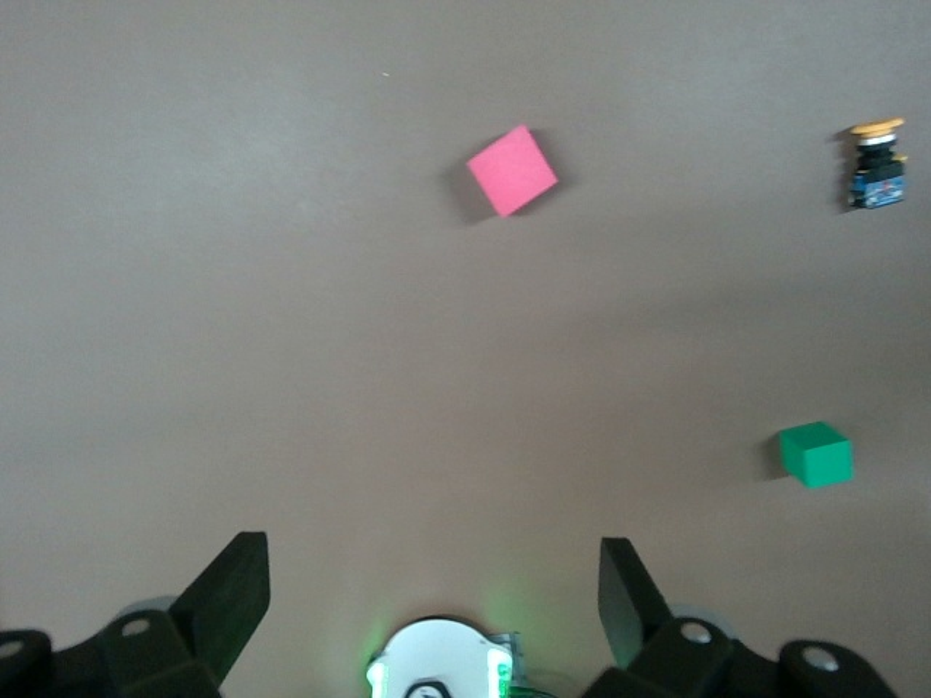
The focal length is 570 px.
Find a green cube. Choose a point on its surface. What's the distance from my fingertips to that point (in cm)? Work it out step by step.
Where the fingertips would meet: pixel (434, 568), depth ≈ 16.4 cm
Green cube: pixel (816, 450), depth ≈ 59.9 cm
Ahead = object depth − fingertip depth = 59.9 − 16.4 = 43.5 cm
Right of the fingertips ≈ 38.2 cm
Down from the fingertips ≈ 3.9 cm
Straight-line distance = √(ahead² + right² + down²) = √(43.5² + 38.2² + 3.9²) = 58.0 cm
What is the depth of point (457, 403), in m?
0.634
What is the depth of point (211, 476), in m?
0.660
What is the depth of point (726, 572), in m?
0.703
